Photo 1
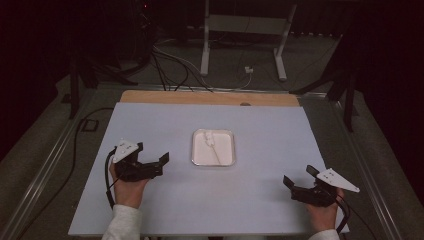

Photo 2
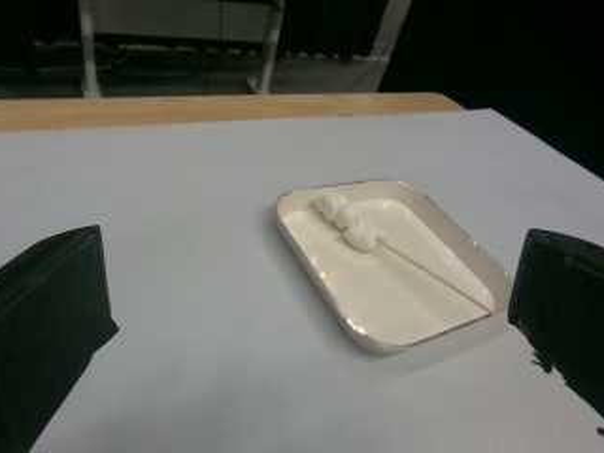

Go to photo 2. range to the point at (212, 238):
0.30 m.
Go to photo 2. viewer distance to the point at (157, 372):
0.21 m.
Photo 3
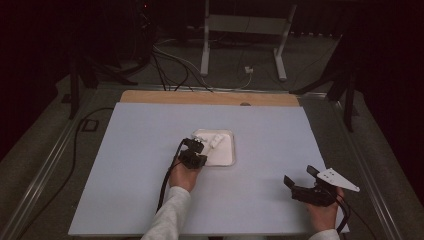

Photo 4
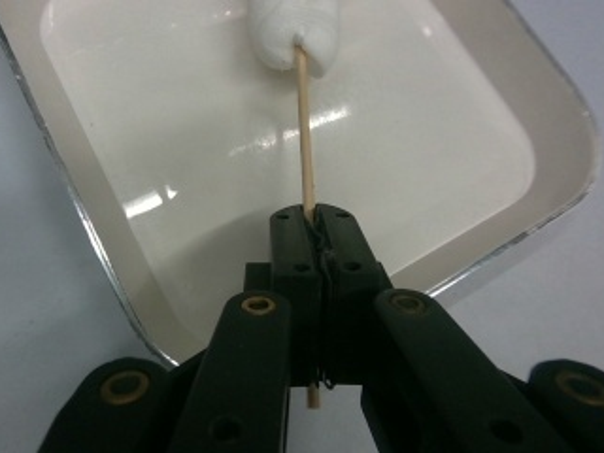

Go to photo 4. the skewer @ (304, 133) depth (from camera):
0.10 m.
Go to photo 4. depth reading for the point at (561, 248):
0.14 m.
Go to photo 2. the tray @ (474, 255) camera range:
0.34 m.
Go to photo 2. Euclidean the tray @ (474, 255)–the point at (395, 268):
0.07 m.
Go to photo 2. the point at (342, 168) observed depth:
0.42 m.
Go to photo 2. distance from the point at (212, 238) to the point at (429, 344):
0.17 m.
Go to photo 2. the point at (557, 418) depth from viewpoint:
0.26 m.
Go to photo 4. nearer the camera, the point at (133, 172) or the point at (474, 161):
The point at (133, 172).
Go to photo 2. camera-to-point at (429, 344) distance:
0.28 m.
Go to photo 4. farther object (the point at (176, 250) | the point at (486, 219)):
The point at (486, 219).
